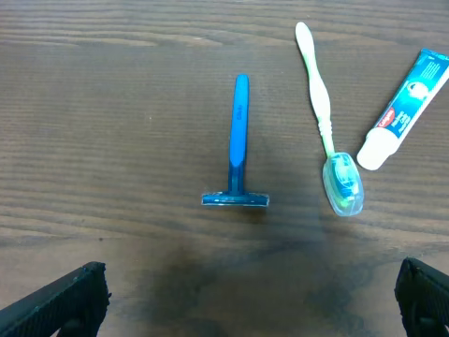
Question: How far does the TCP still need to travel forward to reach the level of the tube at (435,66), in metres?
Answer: 0.181

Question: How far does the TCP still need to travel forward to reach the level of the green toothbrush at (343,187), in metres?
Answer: 0.089

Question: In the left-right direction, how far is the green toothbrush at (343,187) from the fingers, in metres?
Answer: right 0.060

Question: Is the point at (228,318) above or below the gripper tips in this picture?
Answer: below

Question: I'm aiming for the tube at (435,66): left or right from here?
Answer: right

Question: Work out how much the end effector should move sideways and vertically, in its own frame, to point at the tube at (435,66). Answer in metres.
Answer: right 0.152, up 0.040

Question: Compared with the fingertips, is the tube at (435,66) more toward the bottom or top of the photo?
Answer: top

